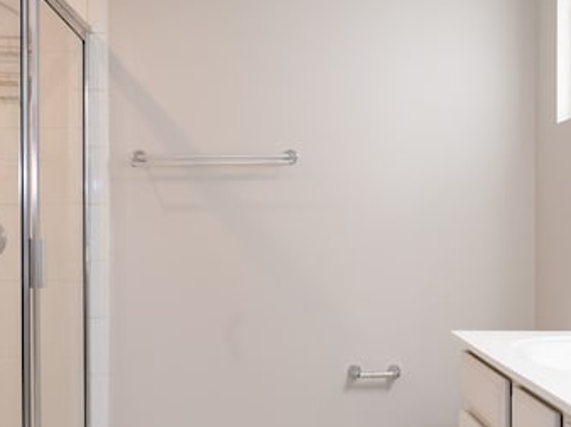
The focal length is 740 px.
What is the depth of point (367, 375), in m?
2.85
